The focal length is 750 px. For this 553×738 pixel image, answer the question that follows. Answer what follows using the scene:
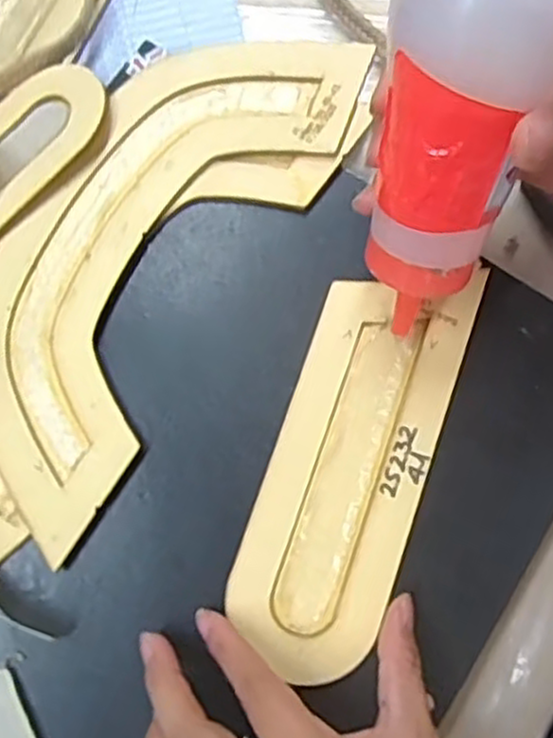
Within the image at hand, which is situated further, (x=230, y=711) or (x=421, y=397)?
(x=421, y=397)

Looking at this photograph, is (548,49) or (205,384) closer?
(548,49)

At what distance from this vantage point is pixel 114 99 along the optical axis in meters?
0.374

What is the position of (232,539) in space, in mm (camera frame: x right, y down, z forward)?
(-20, 77, 342)

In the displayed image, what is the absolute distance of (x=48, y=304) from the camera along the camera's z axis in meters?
0.359

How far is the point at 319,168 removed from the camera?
0.366 metres

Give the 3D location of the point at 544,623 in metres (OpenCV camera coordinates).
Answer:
(0.129, 0.123, 0.357)

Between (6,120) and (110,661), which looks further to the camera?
(6,120)

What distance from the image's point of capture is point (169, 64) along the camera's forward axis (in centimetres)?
37.8

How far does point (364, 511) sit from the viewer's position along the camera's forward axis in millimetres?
340

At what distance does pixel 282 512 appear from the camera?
34.2 cm

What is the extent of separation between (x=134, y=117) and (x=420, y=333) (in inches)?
7.00

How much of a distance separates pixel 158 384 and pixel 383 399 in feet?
0.349

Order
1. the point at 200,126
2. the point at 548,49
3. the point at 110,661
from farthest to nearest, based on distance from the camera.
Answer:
the point at 200,126 > the point at 110,661 > the point at 548,49

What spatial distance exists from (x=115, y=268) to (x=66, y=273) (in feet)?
0.079

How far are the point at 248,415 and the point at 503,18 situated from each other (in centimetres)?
19.9

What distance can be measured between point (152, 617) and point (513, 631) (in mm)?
170

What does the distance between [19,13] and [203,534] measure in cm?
29.7

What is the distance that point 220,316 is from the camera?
358 millimetres

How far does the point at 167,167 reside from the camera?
1.202ft

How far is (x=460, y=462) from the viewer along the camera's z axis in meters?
0.344

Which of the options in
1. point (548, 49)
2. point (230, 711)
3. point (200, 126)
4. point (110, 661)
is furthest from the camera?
point (200, 126)

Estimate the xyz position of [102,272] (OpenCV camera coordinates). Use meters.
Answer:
(-0.083, -0.046, 0.358)
